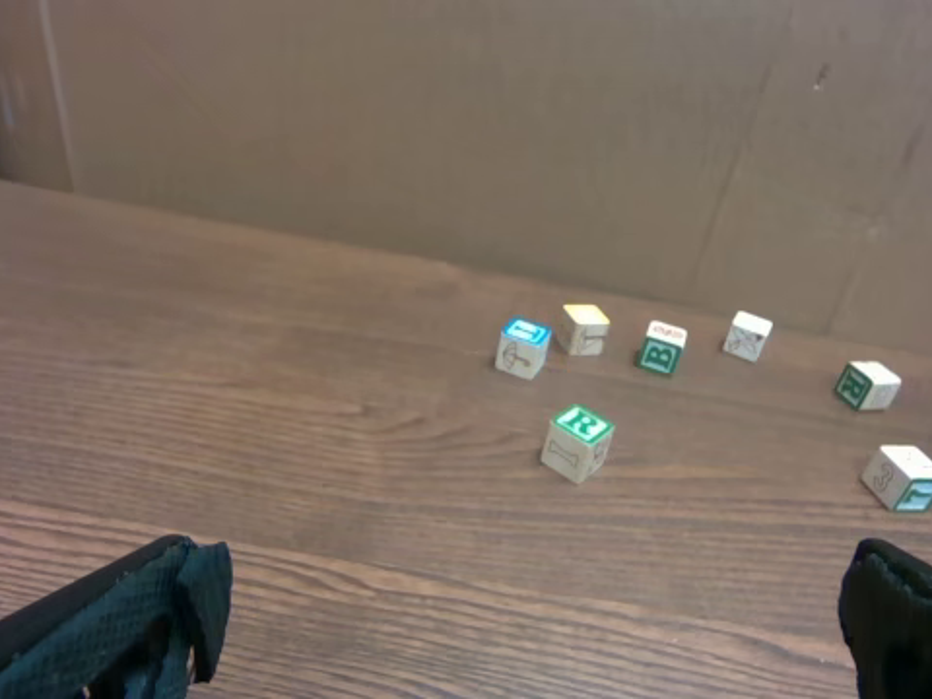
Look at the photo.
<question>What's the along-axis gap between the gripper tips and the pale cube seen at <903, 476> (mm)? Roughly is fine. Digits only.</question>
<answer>247</answer>
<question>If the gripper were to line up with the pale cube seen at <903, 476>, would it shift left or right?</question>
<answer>right</answer>
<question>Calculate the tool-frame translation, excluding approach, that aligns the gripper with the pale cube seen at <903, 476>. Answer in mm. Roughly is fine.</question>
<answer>246 to the right / 169 down</answer>
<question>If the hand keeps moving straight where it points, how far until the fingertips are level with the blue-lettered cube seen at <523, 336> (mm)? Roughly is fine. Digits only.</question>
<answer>338</answer>
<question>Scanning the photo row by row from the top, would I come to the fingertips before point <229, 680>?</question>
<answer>yes</answer>
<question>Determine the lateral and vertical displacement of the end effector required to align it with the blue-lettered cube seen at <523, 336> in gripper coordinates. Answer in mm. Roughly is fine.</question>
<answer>9 to the right / 116 down</answer>
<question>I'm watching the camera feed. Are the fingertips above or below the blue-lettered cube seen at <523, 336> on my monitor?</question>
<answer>below</answer>
